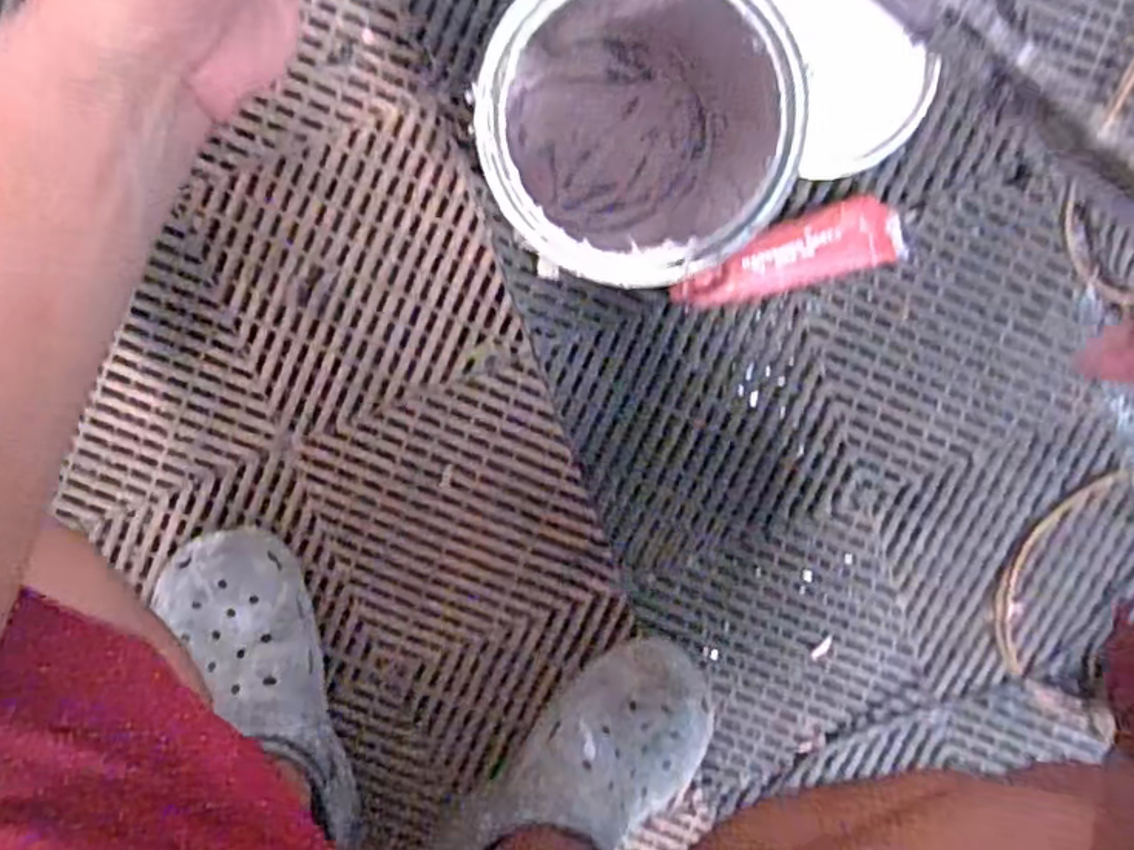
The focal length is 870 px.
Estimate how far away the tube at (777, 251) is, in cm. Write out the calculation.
Edges: (670, 292), (902, 227)
True size ≈ 17.8 cm
Apparent size = √((902 - 670)² + (292 - 227)²) = 241 px
Distance = focal length · true size / apparent size = 870 · 17.8 / 241 = 64.3 cm
